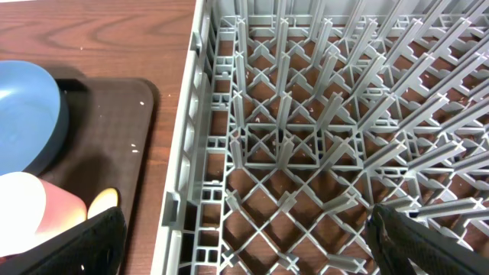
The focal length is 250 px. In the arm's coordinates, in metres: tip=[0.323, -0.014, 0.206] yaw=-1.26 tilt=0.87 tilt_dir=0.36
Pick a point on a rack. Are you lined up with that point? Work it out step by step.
Rack: at (306, 114)
Spot straight below the gripper: (252, 245)
Error right in the image ≈ 0.074 m
Error up in the image ≈ 0.158 m
Image right, in the arm's axes = (cos(yaw), sin(yaw)) = (cos(-1.26), sin(-1.26)) = (0.306, -0.952)
Image up, in the arm's axes = (-sin(yaw), cos(yaw)) = (0.952, 0.306)
Move = error right * image right + error up * image up = 0.074 * (0.306, -0.952) + 0.158 * (0.952, 0.306) = (0.173, -0.022) m
Goal = tip + move = (0.323, -0.014) + (0.173, -0.022) = (0.496, -0.036) m
Length of the move = sqrt(0.173^2 + (-0.022)^2) = 0.174 m
Lined up (within 0.02 m)? 0.174 >= 0.02, so no
